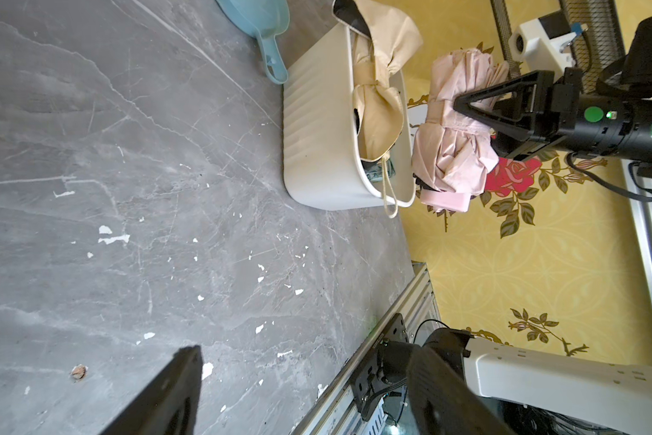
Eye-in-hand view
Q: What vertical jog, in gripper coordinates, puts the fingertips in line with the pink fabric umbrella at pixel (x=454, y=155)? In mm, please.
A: In the gripper's frame, the vertical correction needed to align with the pink fabric umbrella at pixel (x=454, y=155) is 32 mm down.
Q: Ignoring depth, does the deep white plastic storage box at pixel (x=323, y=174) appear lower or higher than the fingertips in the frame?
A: In the frame, the deep white plastic storage box at pixel (x=323, y=174) appears higher than the fingertips.
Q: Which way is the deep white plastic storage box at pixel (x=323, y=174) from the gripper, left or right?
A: Looks like right.
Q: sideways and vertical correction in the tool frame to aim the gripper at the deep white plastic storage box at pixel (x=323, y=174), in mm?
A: Move the gripper 28 mm to the right and 42 mm down.
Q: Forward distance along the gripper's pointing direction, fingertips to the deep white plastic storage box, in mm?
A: Estimated 264 mm.
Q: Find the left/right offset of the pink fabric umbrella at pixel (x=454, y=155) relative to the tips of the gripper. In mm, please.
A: My estimate is 206 mm to the right.
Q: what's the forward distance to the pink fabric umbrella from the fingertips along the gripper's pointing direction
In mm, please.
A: I'd say 307 mm.
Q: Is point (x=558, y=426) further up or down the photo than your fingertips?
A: In the photo, point (x=558, y=426) appears further down.
